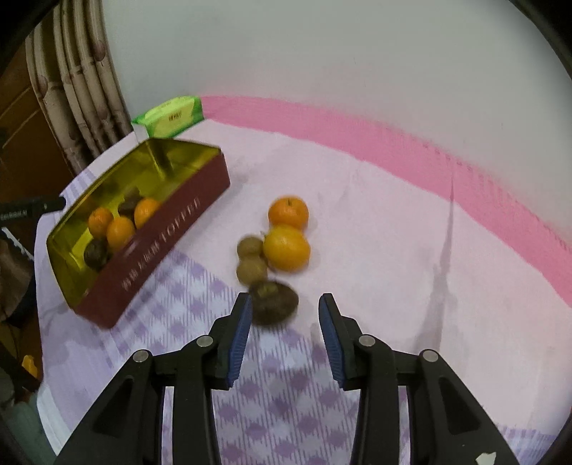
Q1. Estimate the camera's range to the cloth at [375, 222]. I need it in inches. Just the number.
A1. 8.7

Q2. Would you say the spot at [228, 154] lies more than 20 in from where the camera is? Reply YES or NO.
A2. NO.

Q3. Can you tell how far the spot at [111, 240] is from the camera in inches? Just the number.
A3. 7.5

Q4. Is the spot at [276, 315] in front of the spot at [195, 215], as seen from the camera? Reply YES or NO.
A4. YES.

Q5. Is the spot at [144, 127] farther from the camera than the spot at [435, 324]? Reply YES or NO.
A5. YES.

Q6. How much distance lies between the cloth at [375, 222] and the spot at [200, 175], point to point in inches? Just the number.
A6. 7.5

Q7. Can you tell how far the spot at [200, 175] is from the camera in inches? Just the number.
A7. 8.3

